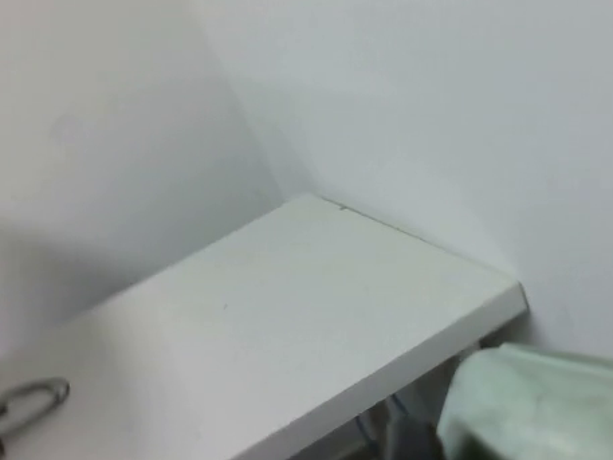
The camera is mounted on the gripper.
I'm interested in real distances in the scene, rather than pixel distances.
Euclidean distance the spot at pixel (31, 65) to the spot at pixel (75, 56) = 4.6 centimetres
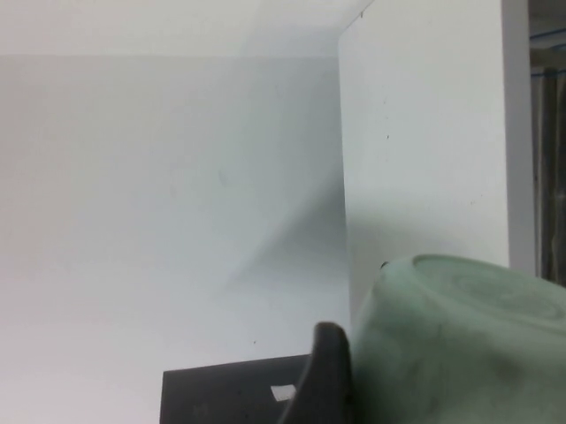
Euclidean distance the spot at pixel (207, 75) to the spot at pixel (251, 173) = 18.8 centimetres
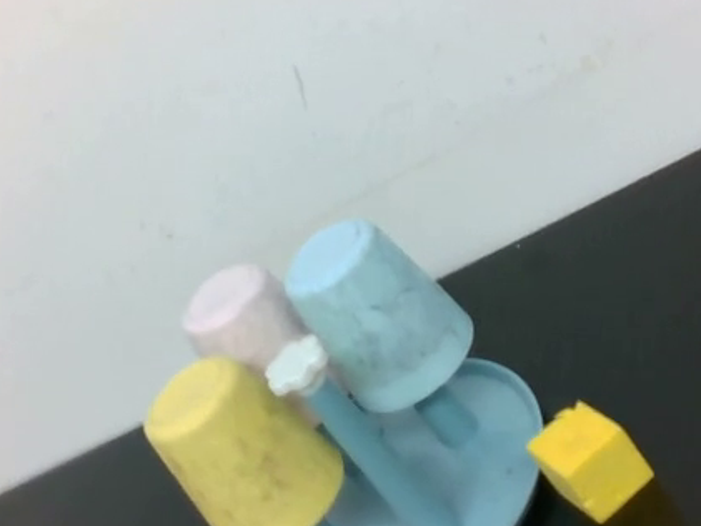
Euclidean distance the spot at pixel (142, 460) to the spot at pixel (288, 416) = 24.3 centimetres
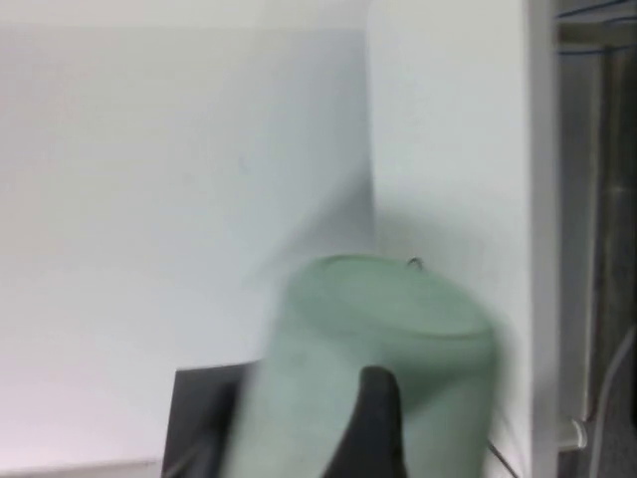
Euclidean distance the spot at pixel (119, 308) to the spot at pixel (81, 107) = 24.9 centimetres
